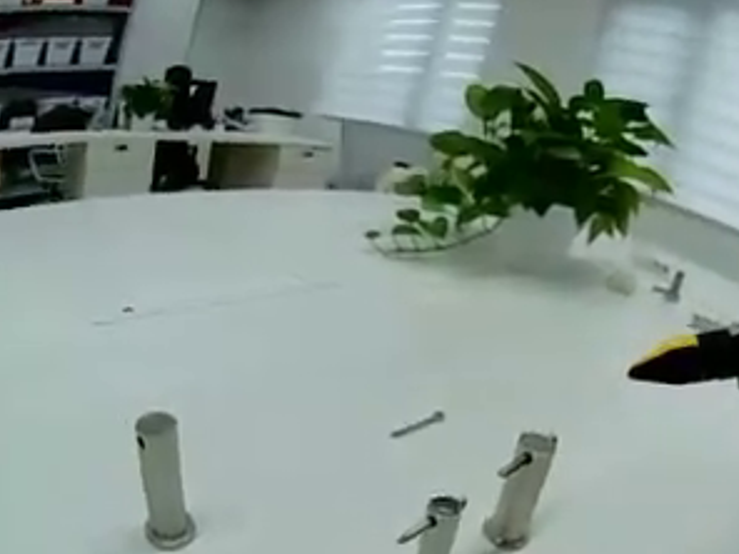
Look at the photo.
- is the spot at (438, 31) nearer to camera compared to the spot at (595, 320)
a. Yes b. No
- b. No
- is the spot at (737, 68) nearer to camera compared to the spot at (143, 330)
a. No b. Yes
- a. No
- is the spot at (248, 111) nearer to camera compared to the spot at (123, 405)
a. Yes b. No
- b. No
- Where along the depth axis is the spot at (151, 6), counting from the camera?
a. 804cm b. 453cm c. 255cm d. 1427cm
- b. 453cm
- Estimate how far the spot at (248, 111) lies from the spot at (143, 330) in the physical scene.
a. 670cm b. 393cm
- b. 393cm
